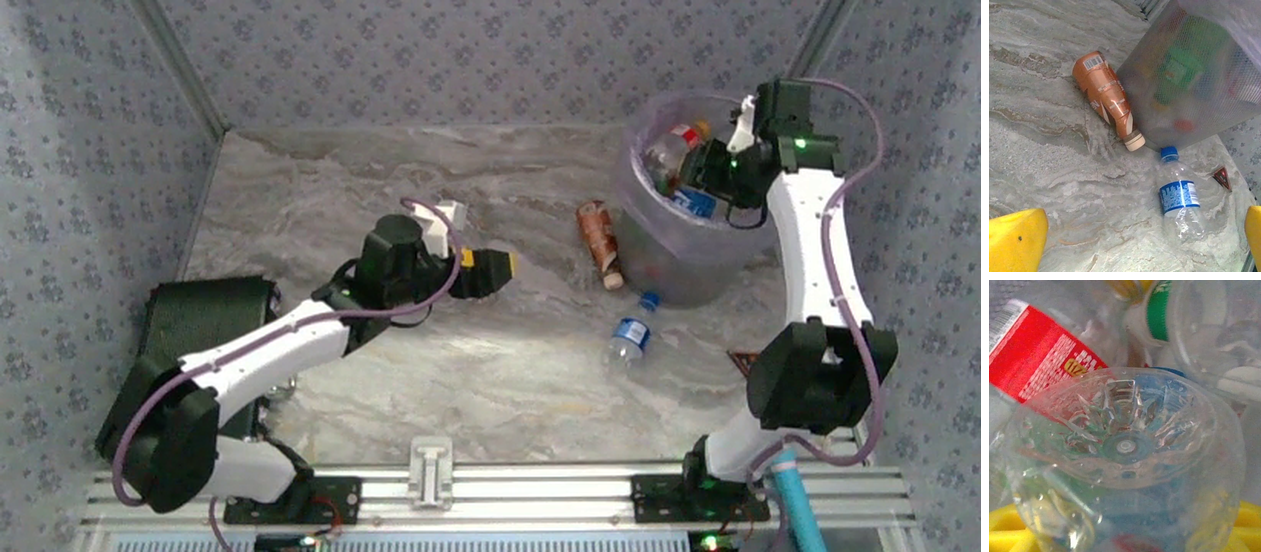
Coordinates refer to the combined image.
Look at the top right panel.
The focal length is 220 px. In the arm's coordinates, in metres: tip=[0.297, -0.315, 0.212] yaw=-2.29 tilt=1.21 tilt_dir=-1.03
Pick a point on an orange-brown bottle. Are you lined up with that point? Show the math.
Orange-brown bottle: pixel (1106, 96)
Going straight down, the gripper lands at: (1020, 266)
Offset right in the picture: about 0.039 m
Offset up in the picture: about 0.223 m
Picture right, in the arm's axes = (cos(yaw), sin(yaw)) = (cos(-2.29), sin(-2.29)) = (-0.659, -0.752)
Picture up, in the arm's axes = (-sin(yaw), cos(yaw)) = (0.752, -0.659)
Move = offset right * picture right + offset up * picture up = 0.039 * (-0.659, -0.752) + 0.223 * (0.752, -0.659) = (0.142, -0.176) m
Target = tip + move = (0.297, -0.315) + (0.142, -0.176) = (0.439, -0.491) m
Distance to move = sqrt(0.142^2 + (-0.176)^2) = 0.226 m
Lined up (within 0.02 m)? 0.226 >= 0.02, so no
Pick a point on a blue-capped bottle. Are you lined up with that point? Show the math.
Blue-capped bottle: pixel (1180, 198)
Going straight down, the gripper lands at: (1020, 266)
Offset right in the picture: about 0.182 m
Offset up in the picture: about 0.100 m
Picture right, in the arm's axes = (cos(yaw), sin(yaw)) = (cos(-2.29), sin(-2.29)) = (-0.659, -0.752)
Picture up, in the arm's axes = (-sin(yaw), cos(yaw)) = (0.752, -0.659)
Move = offset right * picture right + offset up * picture up = 0.182 * (-0.659, -0.752) + 0.100 * (0.752, -0.659) = (-0.045, -0.203) m
Target = tip + move = (0.297, -0.315) + (-0.045, -0.203) = (0.252, -0.518) m
Distance to move = sqrt((-0.045)^2 + (-0.203)^2) = 0.208 m
Lined up (within 0.02 m)? 0.208 >= 0.02, so no
